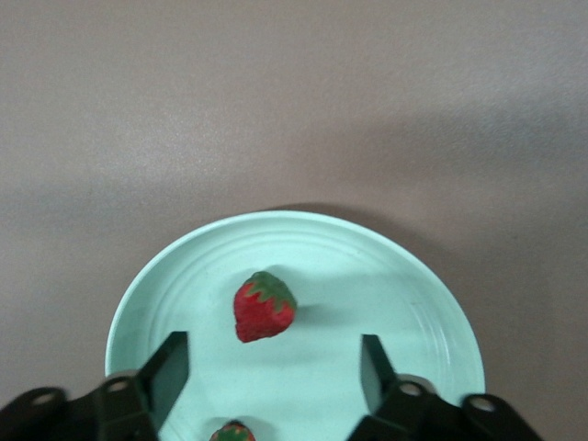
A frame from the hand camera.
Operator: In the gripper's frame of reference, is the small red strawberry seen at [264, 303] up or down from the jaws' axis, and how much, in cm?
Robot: The gripper should go 2.2 cm up.
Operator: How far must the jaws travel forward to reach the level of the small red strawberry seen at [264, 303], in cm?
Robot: 1.5 cm in the pointing direction.
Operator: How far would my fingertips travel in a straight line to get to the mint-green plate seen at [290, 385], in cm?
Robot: I'd put it at 5.3 cm.
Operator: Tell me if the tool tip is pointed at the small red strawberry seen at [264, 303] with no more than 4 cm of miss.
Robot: Yep.
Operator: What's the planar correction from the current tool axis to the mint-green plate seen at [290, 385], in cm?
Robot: Move 0.7 cm right and 3.5 cm down.
